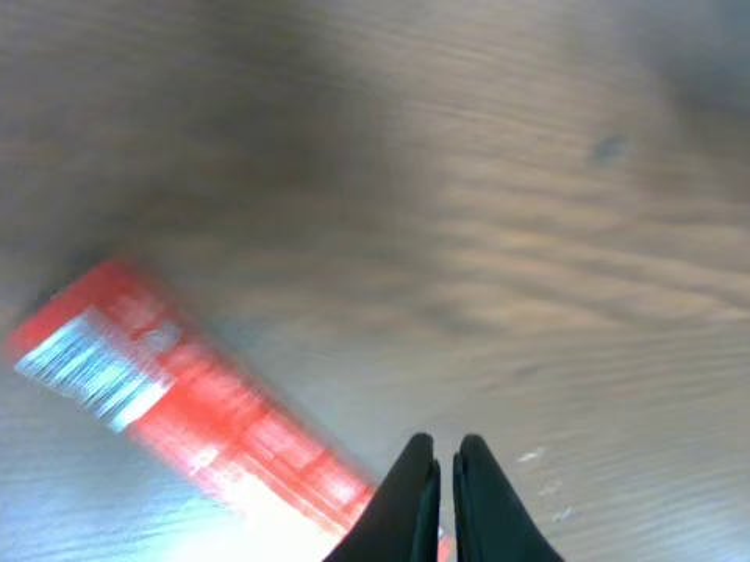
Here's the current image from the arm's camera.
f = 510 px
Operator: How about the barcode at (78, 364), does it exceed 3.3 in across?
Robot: No
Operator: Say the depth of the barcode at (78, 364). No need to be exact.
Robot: I'd estimate 6 in.
